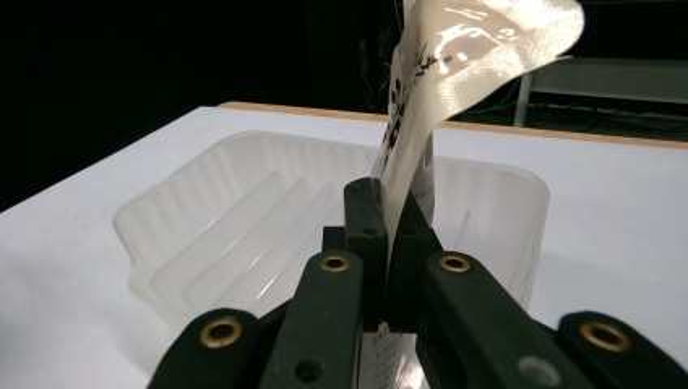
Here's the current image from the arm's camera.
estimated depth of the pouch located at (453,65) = 7.1 cm
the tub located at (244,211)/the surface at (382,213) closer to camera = The surface at (382,213)
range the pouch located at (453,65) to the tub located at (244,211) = 21.3 cm
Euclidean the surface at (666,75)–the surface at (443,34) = 176.7 cm
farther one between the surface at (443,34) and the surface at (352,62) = The surface at (352,62)
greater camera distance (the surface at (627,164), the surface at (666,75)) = The surface at (666,75)
